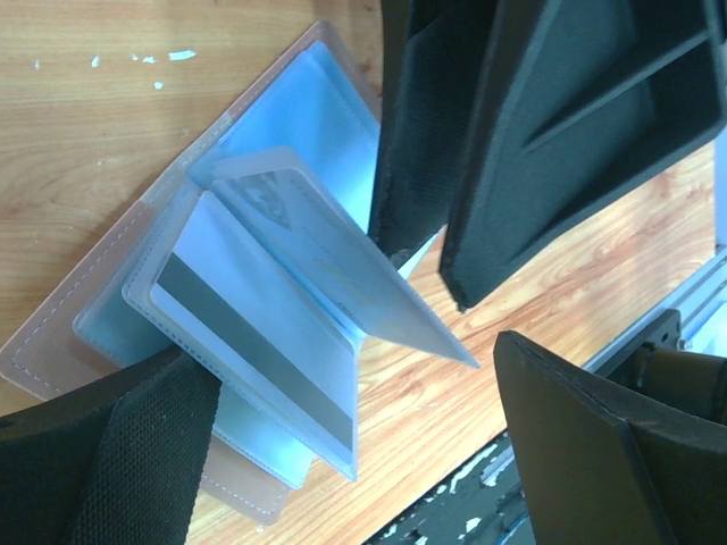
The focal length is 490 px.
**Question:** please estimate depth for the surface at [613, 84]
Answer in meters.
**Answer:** 0.110 meters

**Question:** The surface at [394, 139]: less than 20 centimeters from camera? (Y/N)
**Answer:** Y

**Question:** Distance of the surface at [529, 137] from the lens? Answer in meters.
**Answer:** 0.109 meters

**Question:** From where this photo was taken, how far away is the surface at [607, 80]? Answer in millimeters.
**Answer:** 113 millimeters

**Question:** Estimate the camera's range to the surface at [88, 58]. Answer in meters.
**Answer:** 0.141 meters

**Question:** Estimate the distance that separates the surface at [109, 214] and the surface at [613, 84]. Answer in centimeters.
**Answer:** 14.0 centimeters

